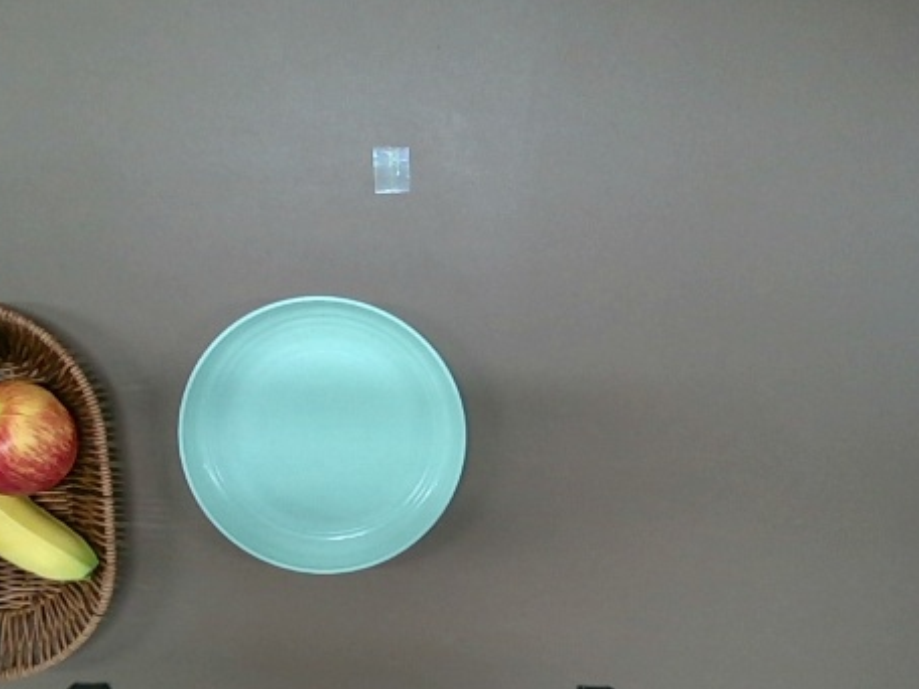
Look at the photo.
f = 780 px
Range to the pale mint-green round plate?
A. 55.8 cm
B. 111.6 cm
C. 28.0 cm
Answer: A
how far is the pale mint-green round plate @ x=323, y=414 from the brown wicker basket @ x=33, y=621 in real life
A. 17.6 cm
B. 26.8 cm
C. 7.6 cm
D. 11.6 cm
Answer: B
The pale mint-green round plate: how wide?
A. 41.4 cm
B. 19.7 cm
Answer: B
